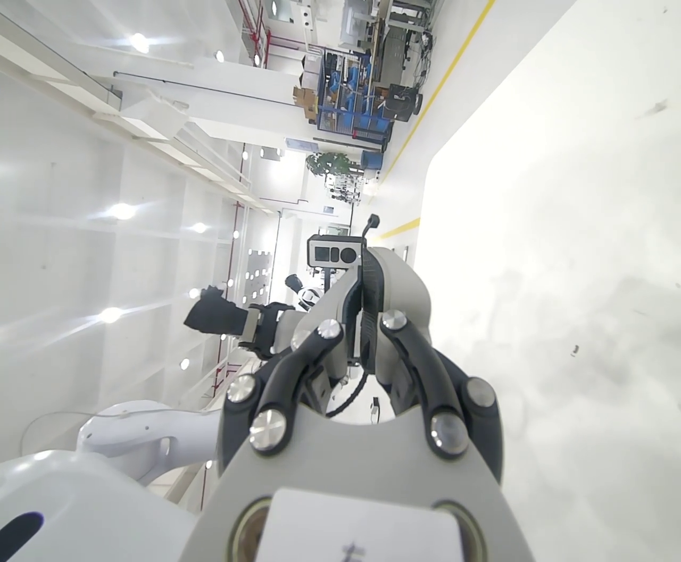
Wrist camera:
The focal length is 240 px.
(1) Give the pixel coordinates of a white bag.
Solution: Not in this picture
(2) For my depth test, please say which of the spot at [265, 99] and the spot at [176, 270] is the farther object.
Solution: spot at [176, 270]
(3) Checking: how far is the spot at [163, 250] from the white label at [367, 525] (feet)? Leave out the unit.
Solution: 21.2
